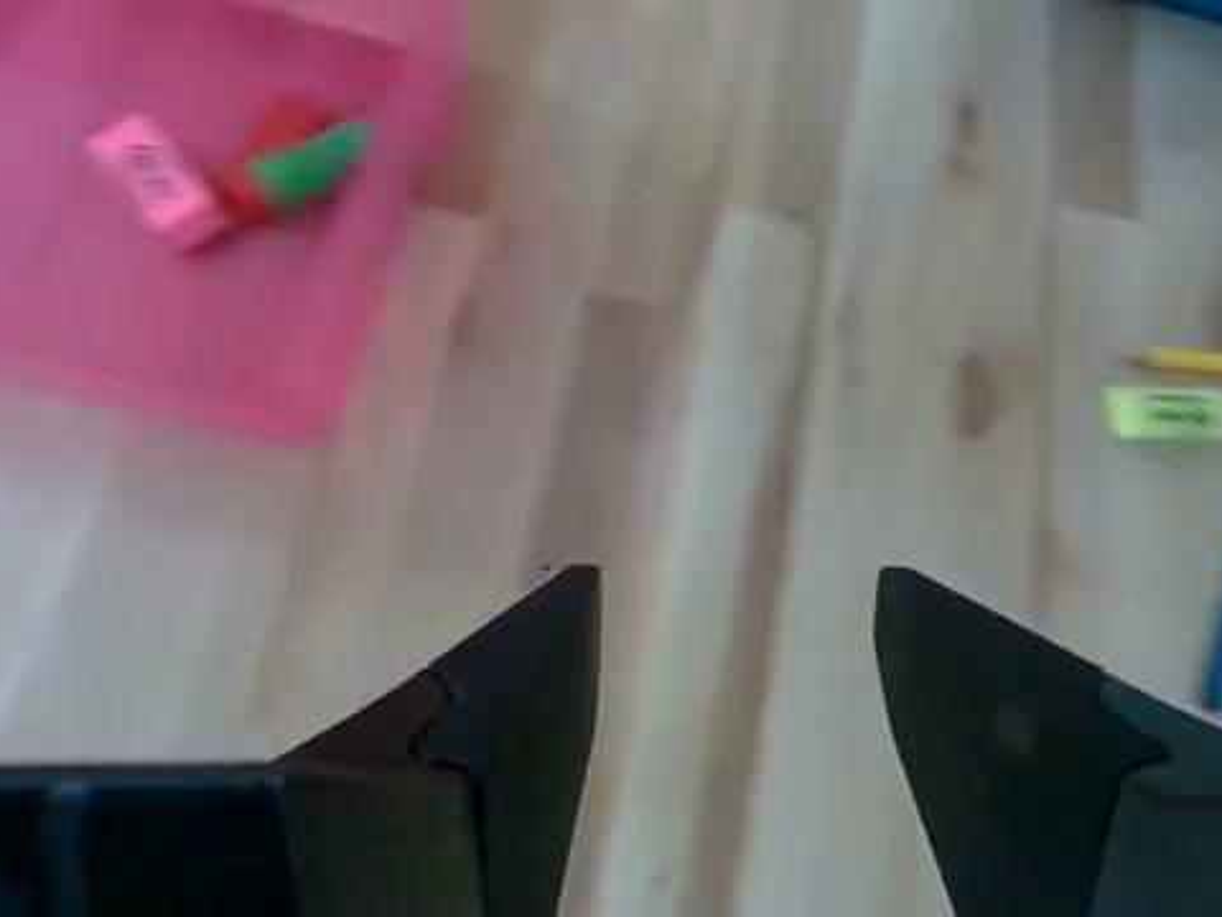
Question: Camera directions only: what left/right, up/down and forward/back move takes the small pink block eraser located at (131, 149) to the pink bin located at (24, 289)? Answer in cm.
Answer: Left: 2.9 centimetres / down: 5.1 centimetres / back: 1.0 centimetres

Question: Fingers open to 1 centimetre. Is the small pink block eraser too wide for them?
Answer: Yep

